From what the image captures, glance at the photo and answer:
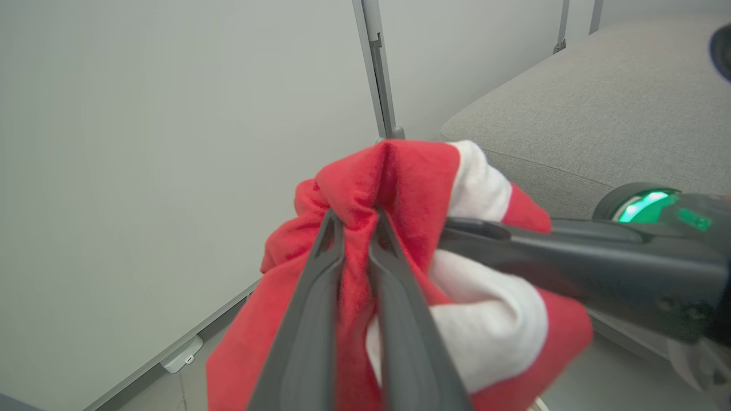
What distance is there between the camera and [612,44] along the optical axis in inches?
25.53

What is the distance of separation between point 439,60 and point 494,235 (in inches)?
35.30

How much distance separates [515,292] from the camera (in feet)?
0.229

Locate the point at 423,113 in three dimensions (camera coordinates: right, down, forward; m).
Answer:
(0.186, -0.266, 0.893)

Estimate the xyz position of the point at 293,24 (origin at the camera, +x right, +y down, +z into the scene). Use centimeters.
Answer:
(-14.4, -34.2, 54.9)

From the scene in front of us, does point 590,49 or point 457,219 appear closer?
point 457,219

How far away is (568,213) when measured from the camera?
381 millimetres

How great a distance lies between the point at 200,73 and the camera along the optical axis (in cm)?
47.8

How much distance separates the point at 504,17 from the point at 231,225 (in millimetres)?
1124

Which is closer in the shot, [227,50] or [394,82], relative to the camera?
[227,50]

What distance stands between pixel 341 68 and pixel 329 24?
3.65 inches

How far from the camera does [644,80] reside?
1.510 feet

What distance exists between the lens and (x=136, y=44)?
0.410 metres

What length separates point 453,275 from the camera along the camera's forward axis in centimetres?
7.6

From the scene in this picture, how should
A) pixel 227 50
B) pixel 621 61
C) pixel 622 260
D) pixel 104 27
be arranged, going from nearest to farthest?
pixel 622 260, pixel 104 27, pixel 227 50, pixel 621 61

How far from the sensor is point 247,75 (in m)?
0.528

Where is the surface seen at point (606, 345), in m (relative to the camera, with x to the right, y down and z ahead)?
(0.434, 0.271, 0.480)

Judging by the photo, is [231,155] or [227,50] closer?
[227,50]

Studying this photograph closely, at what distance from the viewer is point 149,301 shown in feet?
1.806

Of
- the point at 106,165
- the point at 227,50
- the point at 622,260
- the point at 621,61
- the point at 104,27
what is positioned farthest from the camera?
the point at 621,61

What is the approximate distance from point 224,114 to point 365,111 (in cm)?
35.1

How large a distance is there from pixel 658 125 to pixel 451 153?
479mm

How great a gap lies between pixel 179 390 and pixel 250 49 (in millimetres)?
737
